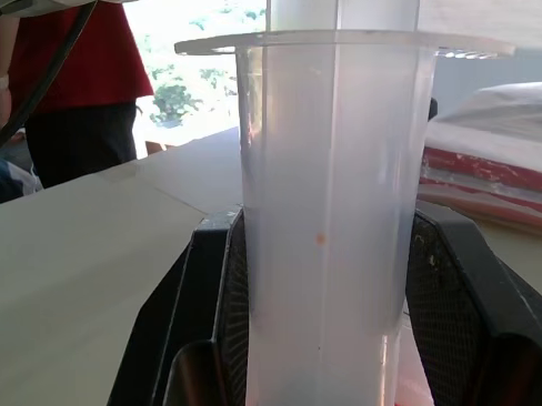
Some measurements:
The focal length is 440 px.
I'd like to know the distance between the surface at (278,118) and the syringe barrel at (327,213). A rough figure will do. Reply in plain English.
The syringe barrel at (327,213) lies at a distance from the surface at (278,118) of about 2 centimeters.
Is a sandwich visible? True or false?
False
Find the distance between the surface at (311,255) and the surface at (309,347). A rough figure will do. Reply in plain English.
The surface at (311,255) and the surface at (309,347) are 2 centimeters apart.
Estimate the camera's range to the surface at (251,69). A rough figure will do. Reply in plain English.
Relative to the camera, the surface at (251,69) sits at a depth of 8 centimeters.
